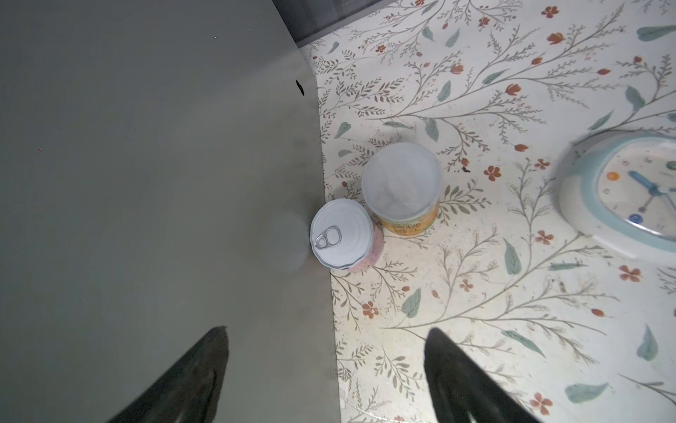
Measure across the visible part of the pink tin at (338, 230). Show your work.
True span ≈ 7.5 cm
Edges: (321, 207), (361, 261)
Span in the image = sqrt((361 - 321)^2 + (261 - 207)^2) = 67 px
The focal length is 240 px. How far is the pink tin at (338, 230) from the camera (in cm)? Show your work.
Depth = focal length * true span / span in the image = 240 * 7.5 / 67 = 26.9 cm
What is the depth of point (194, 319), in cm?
13.0
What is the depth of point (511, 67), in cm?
29.9
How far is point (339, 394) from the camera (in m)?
0.276
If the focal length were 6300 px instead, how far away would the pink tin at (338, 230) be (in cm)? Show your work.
Depth = focal length * true span / span in the image = 6300 * 7.5 / 67 = 705.2 cm
